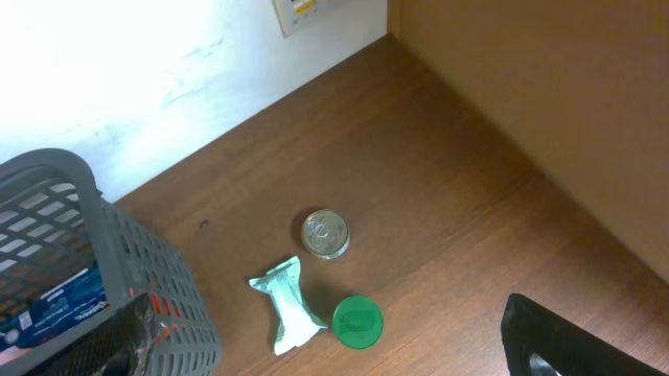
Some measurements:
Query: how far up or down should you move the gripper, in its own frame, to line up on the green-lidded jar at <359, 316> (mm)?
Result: Down: 262 millimeters
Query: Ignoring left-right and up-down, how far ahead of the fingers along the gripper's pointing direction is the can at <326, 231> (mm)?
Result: About 389 millimeters
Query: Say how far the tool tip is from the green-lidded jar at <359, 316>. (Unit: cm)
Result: About 36.7 centimeters
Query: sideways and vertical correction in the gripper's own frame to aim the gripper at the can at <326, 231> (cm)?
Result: Left: 1.0 centimeters, down: 21.7 centimeters
